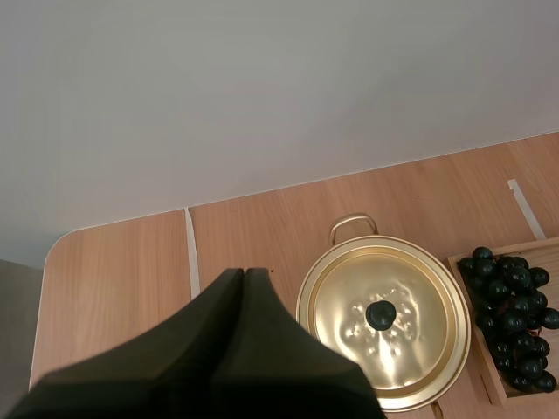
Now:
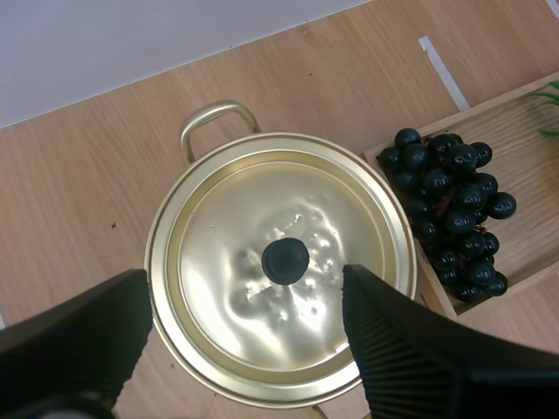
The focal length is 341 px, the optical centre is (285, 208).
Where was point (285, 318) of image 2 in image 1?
[373, 351]
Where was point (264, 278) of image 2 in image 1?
[365, 322]
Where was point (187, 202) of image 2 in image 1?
[327, 267]
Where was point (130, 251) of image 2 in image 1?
[279, 289]
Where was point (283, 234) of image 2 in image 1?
[382, 298]
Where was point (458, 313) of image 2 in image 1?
[508, 396]
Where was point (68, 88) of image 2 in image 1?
[264, 184]
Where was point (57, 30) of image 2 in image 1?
[275, 159]
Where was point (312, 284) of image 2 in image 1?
[395, 334]
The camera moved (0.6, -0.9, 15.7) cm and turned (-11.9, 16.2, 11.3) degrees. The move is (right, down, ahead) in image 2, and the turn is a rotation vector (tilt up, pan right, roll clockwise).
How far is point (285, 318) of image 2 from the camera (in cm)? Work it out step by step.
In image 1: (373, 351)
Lens distortion: small
With the camera's turn undone = (373, 351) rotated by (11.9, -16.2, -11.3) degrees = (290, 261)
Shift in y = 261 - 318 = -57 px
Pixels from centre = 261 - 208 = 53 px
Depth = (focal length · move down - pixels from centre · move ahead) / shift = (341 · (-0.9) - 53 · 15.7) / (-57) = (-306.9 - 832.1) / (-57) = -1139 / (-57) = 20.0 cm
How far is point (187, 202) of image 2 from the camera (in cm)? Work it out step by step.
In image 1: (327, 267)
Lens distortion: small
With the camera's turn undone = (327, 267) rotated by (11.9, -16.2, -11.3) degrees = (234, 196)
Shift in x = 234 - 187 = 47 px
Pixels from centre = 234 - 285 = -51 px
Depth = (focal length · move right - pixels from centre · move ahead) / shift = (341 · 0.6 - (-51) · 15.7) / 47 = (204.6 - (-800.7)) / 47 = 1005.3 / 47 = 21.4 cm
